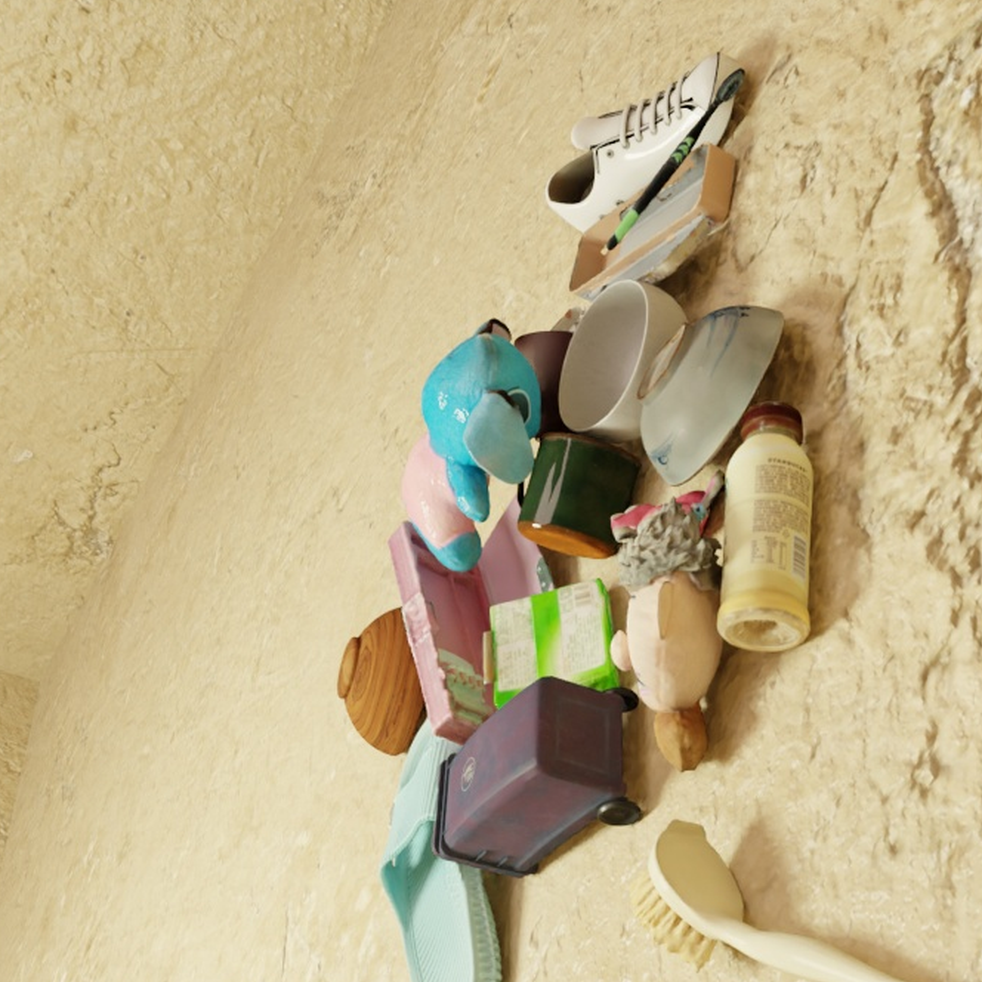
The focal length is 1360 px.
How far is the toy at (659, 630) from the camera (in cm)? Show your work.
Opposite edges: (680, 495), (680, 771)
Real size: about 18.0 cm
Size in the image = 771 - 495 = 276 px
Depth = focal length * real size / size in the image = 1360 * 18.0 / 276 = 88.7 cm
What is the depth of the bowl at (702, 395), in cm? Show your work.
Opposite edges: (761, 306), (670, 485)
Real size: about 14.5 cm
Size in the image = sqrt((761 - 670)^2 + (485 - 306)^2) = 201 px
Depth = focal length * real size / size in the image = 1360 * 14.5 / 201 = 98.1 cm
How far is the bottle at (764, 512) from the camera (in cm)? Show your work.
Opposite edges: (769, 401), (763, 651)
Real size: about 15.9 cm
Size in the image = sqrt((769 - 763)^2 + (651 - 401)^2) = 250 px
Depth = focal length * real size / size in the image = 1360 * 15.9 / 250 = 86.5 cm
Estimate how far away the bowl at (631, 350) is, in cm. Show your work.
Opposite edges: (650, 284), (588, 433)
Real size: about 13.1 cm
Size in the image = sqrt((650 - 588)^2 + (433 - 284)^2) = 161 px
Depth = focal length * real size / size in the image = 1360 * 13.1 / 161 = 110.7 cm
